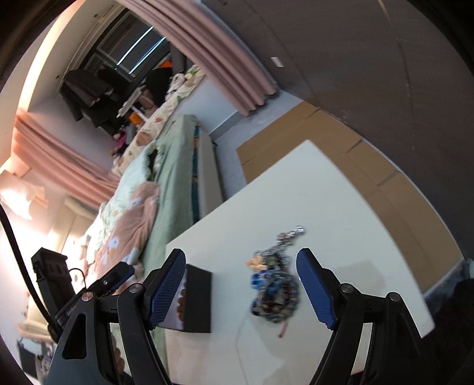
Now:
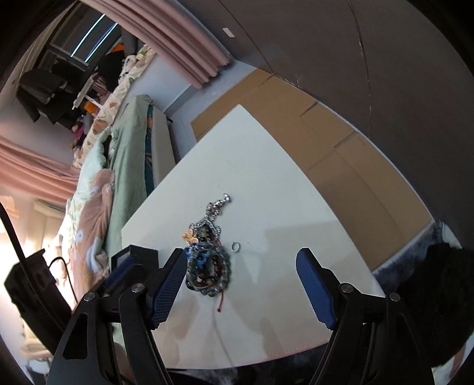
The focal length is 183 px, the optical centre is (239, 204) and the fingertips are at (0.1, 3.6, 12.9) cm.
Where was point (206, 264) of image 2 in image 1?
[275, 291]
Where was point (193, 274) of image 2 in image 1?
[262, 301]
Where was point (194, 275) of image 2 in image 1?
[262, 302]
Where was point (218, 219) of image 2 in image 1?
[289, 249]
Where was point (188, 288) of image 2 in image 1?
[253, 313]
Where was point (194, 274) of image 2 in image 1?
[262, 301]
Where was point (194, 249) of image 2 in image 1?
[267, 277]
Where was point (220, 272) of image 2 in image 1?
[288, 300]
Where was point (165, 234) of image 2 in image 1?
[221, 256]
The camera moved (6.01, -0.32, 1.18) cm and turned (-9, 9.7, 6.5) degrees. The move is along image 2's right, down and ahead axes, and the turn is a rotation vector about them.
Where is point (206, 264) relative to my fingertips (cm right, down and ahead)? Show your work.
Match in image 1: (275, 291)
Lens distortion: too large to triangulate
Depth by eye ≈ 21.9 cm
Right of the camera ≈ -4.2 cm
Down from the camera ≈ 7.6 cm
From the fingertips = (right, down, depth) − fingertips = (-4.2, 7.6, 21.9) − (0.1, 3.6, 12.9) = (-4.3, 4.0, 9.0) cm
Would the fingertips close on that exact spot? no
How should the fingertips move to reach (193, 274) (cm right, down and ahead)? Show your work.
Match in image 1: (262, 301)
Lens distortion: too large to triangulate
Depth by eye ≈ 21.2 cm
Right of the camera ≈ -5.7 cm
Down from the camera ≈ 8.9 cm
From the fingertips = (right, down, depth) − fingertips = (-5.7, 8.9, 21.2) − (0.1, 3.6, 12.9) = (-5.8, 5.3, 8.3) cm
Would the fingertips close on that exact spot? no
